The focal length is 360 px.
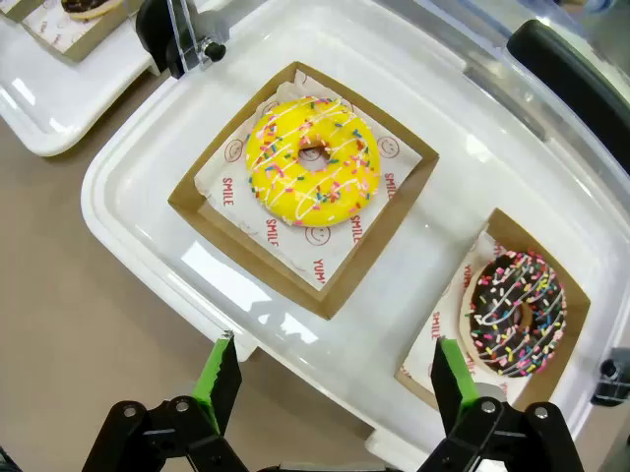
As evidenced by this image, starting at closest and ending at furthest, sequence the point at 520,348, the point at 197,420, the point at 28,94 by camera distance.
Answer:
the point at 197,420 < the point at 520,348 < the point at 28,94

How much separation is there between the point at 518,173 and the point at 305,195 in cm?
19.7

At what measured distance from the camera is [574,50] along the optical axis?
6.7 centimetres

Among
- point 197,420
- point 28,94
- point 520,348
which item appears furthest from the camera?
point 28,94

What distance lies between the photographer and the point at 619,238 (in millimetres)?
283

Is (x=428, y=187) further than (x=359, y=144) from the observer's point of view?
Yes

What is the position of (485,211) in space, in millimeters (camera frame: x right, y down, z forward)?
(138, -27, 266)

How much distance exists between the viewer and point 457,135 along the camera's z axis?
0.277 metres

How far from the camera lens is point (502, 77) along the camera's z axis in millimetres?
286

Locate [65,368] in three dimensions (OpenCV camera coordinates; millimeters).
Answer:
(-197, 98, 221)

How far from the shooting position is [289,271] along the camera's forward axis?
241mm

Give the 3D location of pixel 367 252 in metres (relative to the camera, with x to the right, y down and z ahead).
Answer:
(0.035, 0.005, 0.236)

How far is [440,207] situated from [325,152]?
0.098m

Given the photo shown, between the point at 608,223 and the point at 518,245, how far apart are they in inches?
6.38

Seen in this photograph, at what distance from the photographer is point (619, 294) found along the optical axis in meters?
0.266

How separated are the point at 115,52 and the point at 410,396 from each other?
38.5 cm

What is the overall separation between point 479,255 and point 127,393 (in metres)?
0.283

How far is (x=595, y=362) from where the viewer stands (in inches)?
9.38

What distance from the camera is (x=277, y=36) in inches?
10.83

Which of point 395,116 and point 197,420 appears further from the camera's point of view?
point 395,116

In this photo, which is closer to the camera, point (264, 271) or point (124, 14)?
point (264, 271)

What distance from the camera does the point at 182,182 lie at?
0.217 meters

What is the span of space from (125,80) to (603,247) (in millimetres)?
467
